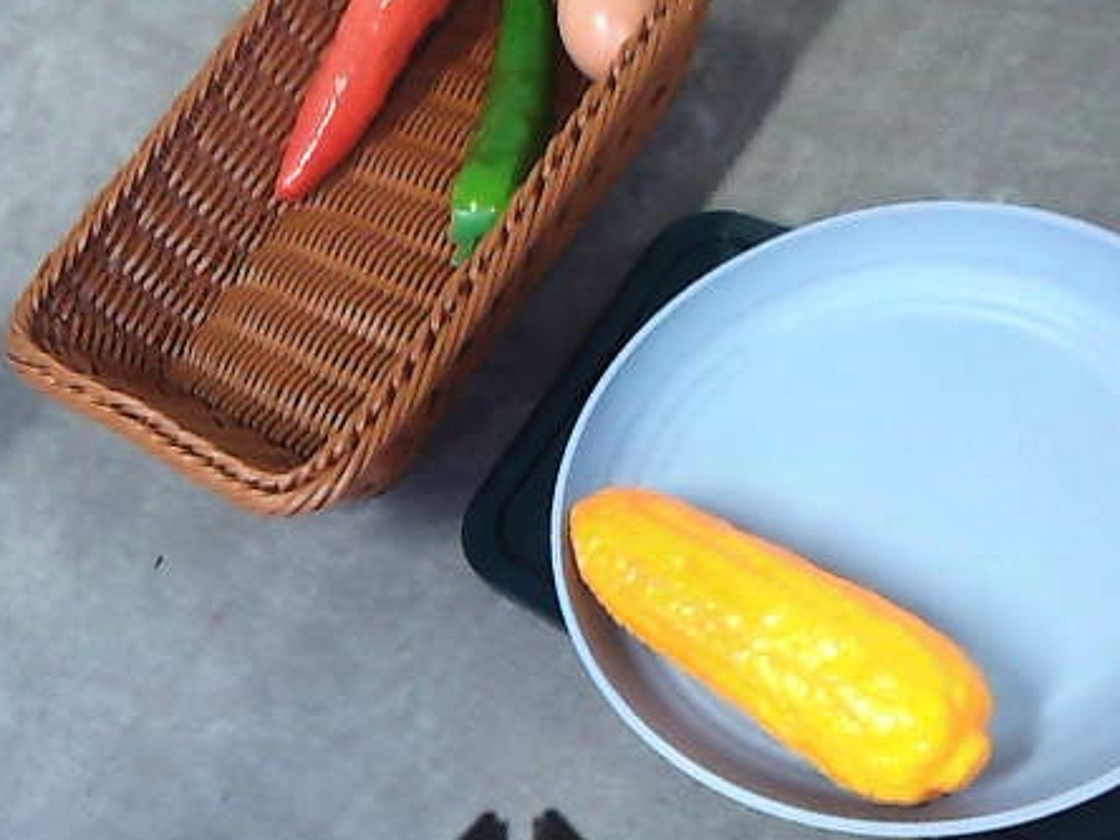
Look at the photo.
Input: Distance of the carrot at column 364, row 74 from the lens?
Output: 47.4 centimetres.
Input: how wide the corn at column 778, row 636 is?
Output: 4.5 centimetres.
Input: Which lies at the greater depth: the green pepper at column 508, row 109 or the light-blue plate at column 1025, row 377?
Output: The green pepper.
Input: distance the carrot at column 364, row 74 and the corn at column 778, row 636
Output: 31.5 centimetres.
